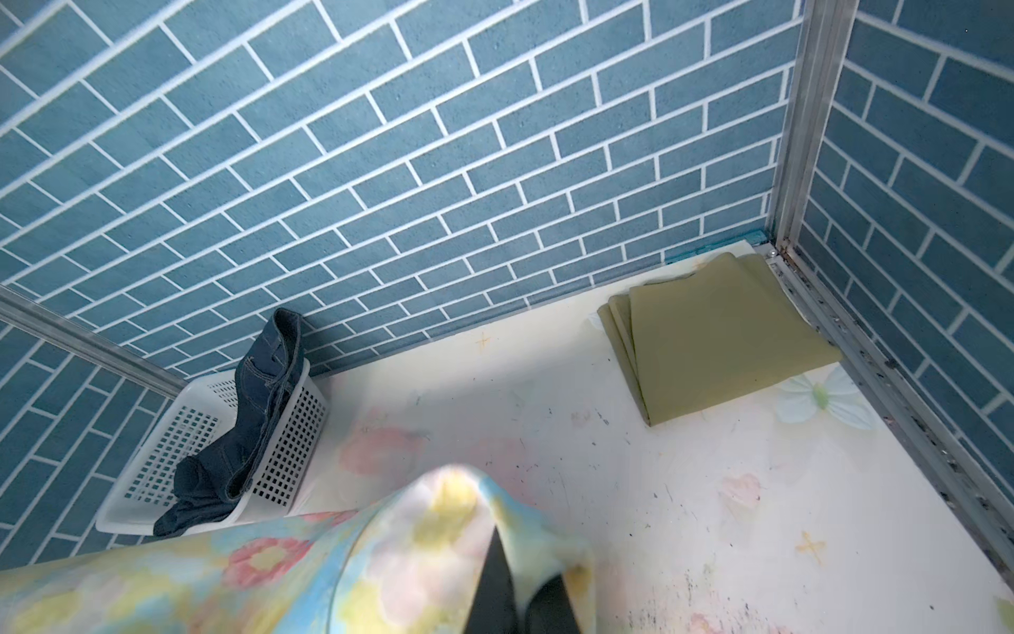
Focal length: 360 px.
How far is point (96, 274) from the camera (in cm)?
57.9
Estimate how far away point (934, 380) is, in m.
0.39
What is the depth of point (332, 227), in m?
0.54
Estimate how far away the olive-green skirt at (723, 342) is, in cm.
49.6
